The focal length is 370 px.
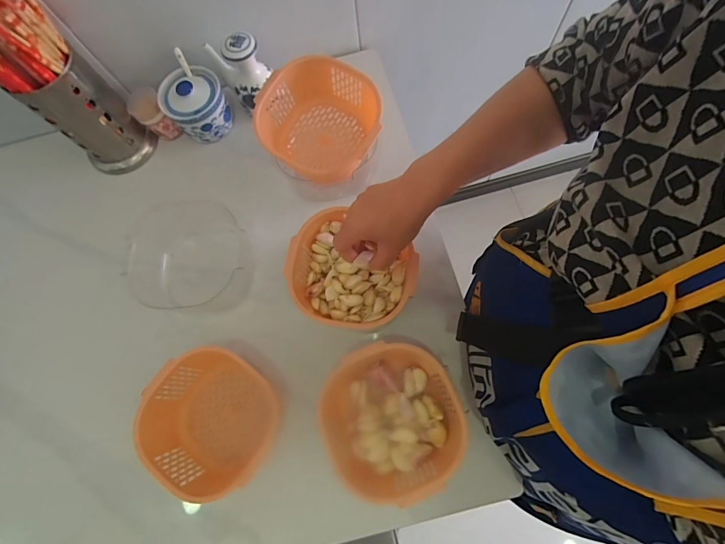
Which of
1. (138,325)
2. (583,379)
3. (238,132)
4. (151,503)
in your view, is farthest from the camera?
(238,132)

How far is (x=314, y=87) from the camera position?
51.6cm

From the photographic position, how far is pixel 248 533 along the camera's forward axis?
45.4cm

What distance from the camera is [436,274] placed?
0.521 meters

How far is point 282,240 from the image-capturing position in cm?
55.5

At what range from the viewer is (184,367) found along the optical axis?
45.7 centimetres

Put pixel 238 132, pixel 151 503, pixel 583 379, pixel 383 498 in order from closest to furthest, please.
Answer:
pixel 583 379 → pixel 383 498 → pixel 151 503 → pixel 238 132

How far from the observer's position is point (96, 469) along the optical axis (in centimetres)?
48.0

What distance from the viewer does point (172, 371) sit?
0.443 metres

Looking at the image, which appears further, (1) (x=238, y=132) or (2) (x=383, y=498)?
(1) (x=238, y=132)

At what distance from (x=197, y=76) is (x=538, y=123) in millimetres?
511

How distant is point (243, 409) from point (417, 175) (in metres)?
0.373

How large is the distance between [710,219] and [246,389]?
0.492 meters

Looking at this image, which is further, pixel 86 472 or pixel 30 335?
pixel 30 335

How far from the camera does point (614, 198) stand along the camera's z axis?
0.223 meters

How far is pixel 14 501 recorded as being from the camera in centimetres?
45.8

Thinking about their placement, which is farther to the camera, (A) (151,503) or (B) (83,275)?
(B) (83,275)

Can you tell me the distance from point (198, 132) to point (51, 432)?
473 mm

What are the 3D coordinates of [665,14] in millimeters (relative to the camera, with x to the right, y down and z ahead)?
(192, -164, 233)

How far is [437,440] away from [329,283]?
9.26 inches

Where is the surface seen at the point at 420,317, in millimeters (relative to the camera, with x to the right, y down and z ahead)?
(80, 63, 509)

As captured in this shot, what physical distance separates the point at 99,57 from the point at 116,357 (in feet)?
1.465

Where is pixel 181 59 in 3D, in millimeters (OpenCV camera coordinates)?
(-275, -323, 558)
